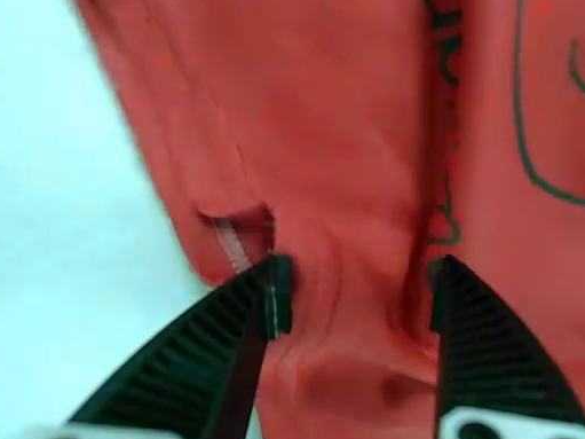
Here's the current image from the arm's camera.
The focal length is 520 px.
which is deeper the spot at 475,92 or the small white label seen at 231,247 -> The small white label seen at 231,247
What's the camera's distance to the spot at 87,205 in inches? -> 6.4 inches
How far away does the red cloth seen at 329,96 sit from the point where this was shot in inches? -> 5.7 inches
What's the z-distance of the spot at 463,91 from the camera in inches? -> 5.3 inches
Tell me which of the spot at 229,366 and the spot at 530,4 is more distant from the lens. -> The spot at 530,4
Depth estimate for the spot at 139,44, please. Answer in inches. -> 5.6 inches
